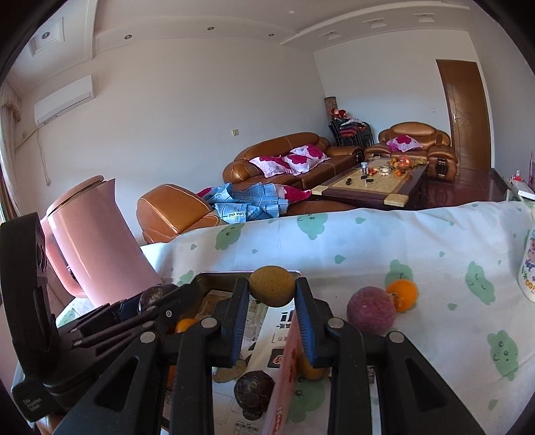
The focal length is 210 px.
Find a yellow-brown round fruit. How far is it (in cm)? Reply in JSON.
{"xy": [273, 286], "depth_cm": 11.0}
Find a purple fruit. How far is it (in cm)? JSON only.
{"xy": [371, 315], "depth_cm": 15.1}
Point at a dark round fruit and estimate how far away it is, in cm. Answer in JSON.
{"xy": [252, 393], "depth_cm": 12.6}
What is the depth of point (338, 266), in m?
0.251
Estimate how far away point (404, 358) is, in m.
0.052
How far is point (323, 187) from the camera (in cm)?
159.7
